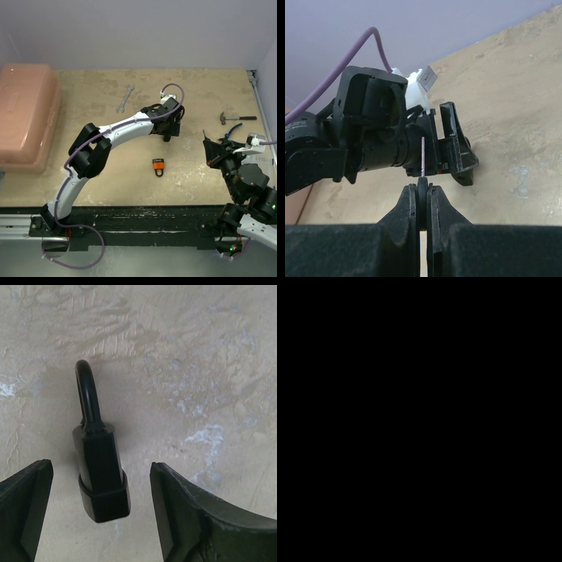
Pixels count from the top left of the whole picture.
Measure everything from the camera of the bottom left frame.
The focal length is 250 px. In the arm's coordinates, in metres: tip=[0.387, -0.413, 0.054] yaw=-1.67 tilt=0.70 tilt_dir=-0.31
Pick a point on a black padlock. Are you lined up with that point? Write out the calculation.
Black padlock: pixel (99, 463)
Where the gripper would land if it went straight down: (100, 466)
Gap right in the image ≈ -0.004 m
Gap up in the image ≈ 0.008 m
Image right, in the arm's axes = (cos(yaw), sin(yaw)) = (cos(-1.67), sin(-1.67)) = (-0.099, -0.995)
Image up, in the arm's axes = (-sin(yaw), cos(yaw)) = (0.995, -0.099)
Move = gap right × image right + gap up × image up = -0.004 × (-0.099, -0.995) + 0.008 × (0.995, -0.099) = (0.008, 0.003) m
Target = tip + move = (0.387, -0.413) + (0.008, 0.003) = (0.395, -0.410) m
Distance to move = √(0.008² + 0.003²) = 0.009 m
Lined up (within 0.02 m)? 0.009 < 0.02, so yes
